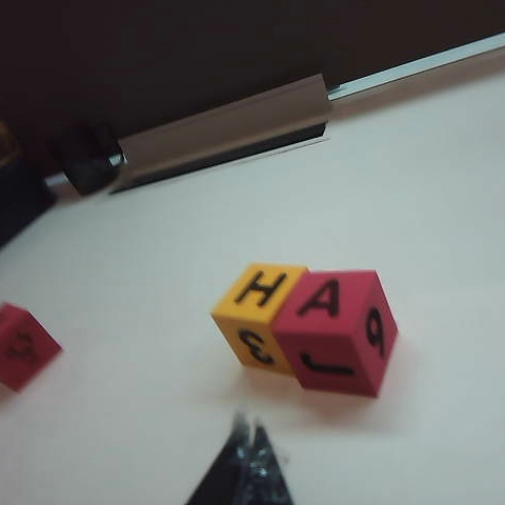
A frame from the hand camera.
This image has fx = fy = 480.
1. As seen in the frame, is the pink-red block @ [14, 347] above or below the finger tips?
Above
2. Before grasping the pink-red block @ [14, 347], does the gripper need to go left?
Yep
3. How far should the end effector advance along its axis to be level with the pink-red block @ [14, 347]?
Roughly 0.238 m
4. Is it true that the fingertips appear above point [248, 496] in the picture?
Yep
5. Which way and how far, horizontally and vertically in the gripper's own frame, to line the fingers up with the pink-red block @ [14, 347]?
Left 0.235 m and down 0.202 m
